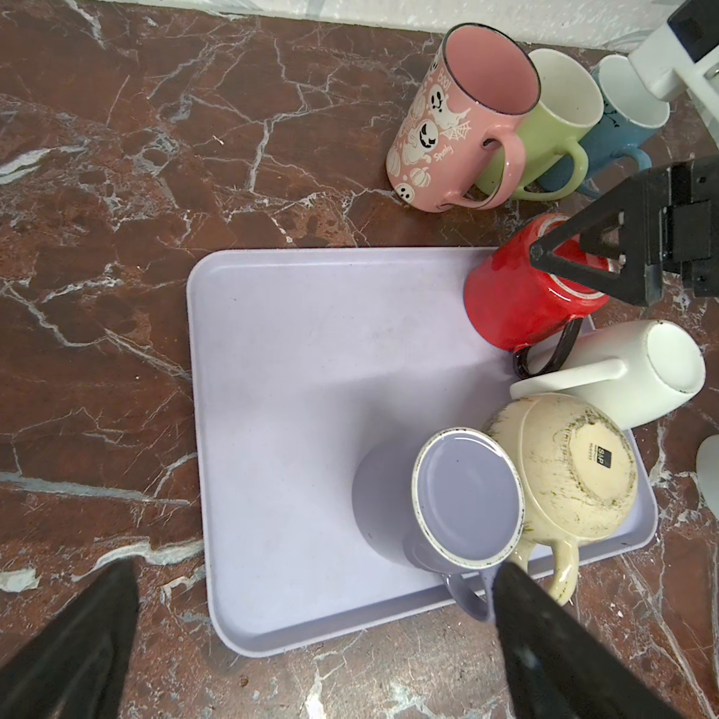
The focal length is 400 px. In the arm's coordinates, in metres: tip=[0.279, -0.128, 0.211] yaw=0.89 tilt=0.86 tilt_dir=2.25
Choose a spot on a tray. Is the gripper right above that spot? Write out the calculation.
Tray: at (340, 353)
Spot straight below the gripper: (247, 549)
Error right in the image: about 0.069 m
Error up in the image: about 0.138 m
Image right, in the arm's axes = (cos(yaw), sin(yaw)) = (cos(0.89), sin(0.89)) = (0.629, 0.777)
Image up, in the arm's axes = (-sin(yaw), cos(yaw)) = (-0.777, 0.629)
Move = error right * image right + error up * image up = 0.069 * (0.629, 0.777) + 0.138 * (-0.777, 0.629) = (-0.064, 0.140) m
Target = tip + move = (0.279, -0.128) + (-0.064, 0.140) = (0.215, 0.012) m
Distance to move = sqrt((-0.064)^2 + 0.140^2) = 0.154 m
Lined up (within 0.02 m)? 0.154 >= 0.02, so no
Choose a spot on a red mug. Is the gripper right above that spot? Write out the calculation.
Red mug: at (523, 303)
Spot straight below the gripper: (247, 549)
Error right in the image: about 0.208 m
Error up in the image: about 0.169 m
Image right, in the arm's axes = (cos(yaw), sin(yaw)) = (cos(0.89), sin(0.89)) = (0.629, 0.777)
Image up, in the arm's axes = (-sin(yaw), cos(yaw)) = (-0.777, 0.629)
Move = error right * image right + error up * image up = 0.208 * (0.629, 0.777) + 0.169 * (-0.777, 0.629) = (0.000, 0.268) m
Target = tip + move = (0.279, -0.128) + (0.000, 0.268) = (0.279, 0.140) m
Distance to move = sqrt(0.000^2 + 0.268^2) = 0.268 m
Lined up (within 0.02 m)? 0.268 >= 0.02, so no
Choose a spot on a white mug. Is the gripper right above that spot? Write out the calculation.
White mug: at (636, 365)
Spot straight below the gripper: (247, 549)
Error right in the image: about 0.255 m
Error up in the image: about 0.109 m
Image right, in the arm's axes = (cos(yaw), sin(yaw)) = (cos(0.89), sin(0.89)) = (0.629, 0.777)
Image up, in the arm's axes = (-sin(yaw), cos(yaw)) = (-0.777, 0.629)
Move = error right * image right + error up * image up = 0.255 * (0.629, 0.777) + 0.109 * (-0.777, 0.629) = (0.076, 0.267) m
Target = tip + move = (0.279, -0.128) + (0.076, 0.267) = (0.355, 0.139) m
Distance to move = sqrt(0.076^2 + 0.267^2) = 0.278 m
Lined up (within 0.02 m)? 0.278 >= 0.02, so no
